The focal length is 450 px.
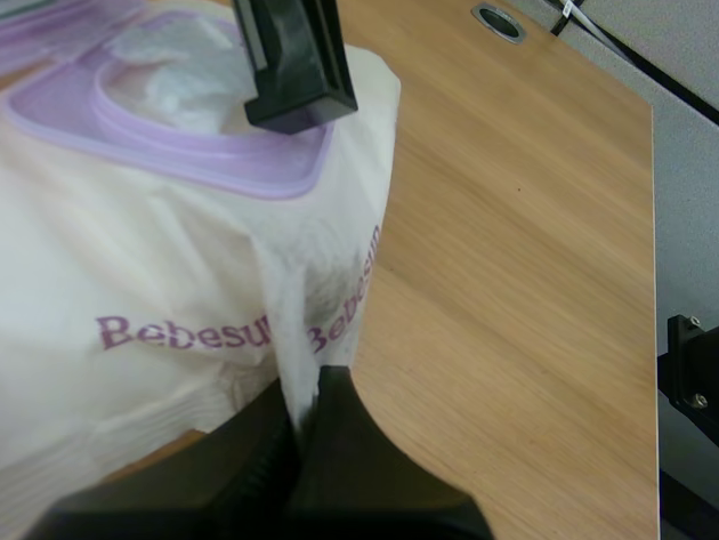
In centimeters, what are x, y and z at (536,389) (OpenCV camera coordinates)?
(9.2, 6.3, 22.9)

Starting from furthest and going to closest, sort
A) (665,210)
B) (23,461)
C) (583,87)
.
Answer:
(665,210) → (583,87) → (23,461)

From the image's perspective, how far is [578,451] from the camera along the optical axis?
0.712 feet

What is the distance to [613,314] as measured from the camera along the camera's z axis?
290mm

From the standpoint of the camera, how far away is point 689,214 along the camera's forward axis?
0.662m

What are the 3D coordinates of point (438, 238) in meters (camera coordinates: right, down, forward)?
(0.047, -0.019, 0.265)

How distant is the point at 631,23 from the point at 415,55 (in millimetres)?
365

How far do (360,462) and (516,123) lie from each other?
0.386m

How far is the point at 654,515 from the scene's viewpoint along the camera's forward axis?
0.700 feet

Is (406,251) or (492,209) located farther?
(492,209)

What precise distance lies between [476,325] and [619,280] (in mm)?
150

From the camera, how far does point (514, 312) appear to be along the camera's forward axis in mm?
254

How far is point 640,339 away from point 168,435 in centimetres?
28.6

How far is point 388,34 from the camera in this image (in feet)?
1.279

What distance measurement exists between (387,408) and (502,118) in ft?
0.976

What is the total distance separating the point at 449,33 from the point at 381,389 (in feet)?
1.290

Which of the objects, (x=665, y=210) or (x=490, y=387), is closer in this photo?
(x=490, y=387)

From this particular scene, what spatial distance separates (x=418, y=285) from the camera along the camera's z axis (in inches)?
9.33

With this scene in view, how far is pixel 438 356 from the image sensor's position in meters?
0.217

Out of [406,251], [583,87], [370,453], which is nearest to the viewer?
[370,453]

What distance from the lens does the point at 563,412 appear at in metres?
0.227

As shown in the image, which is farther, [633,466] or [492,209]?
[492,209]

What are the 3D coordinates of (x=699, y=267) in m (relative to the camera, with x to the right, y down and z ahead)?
(0.553, -0.004, 0.707)
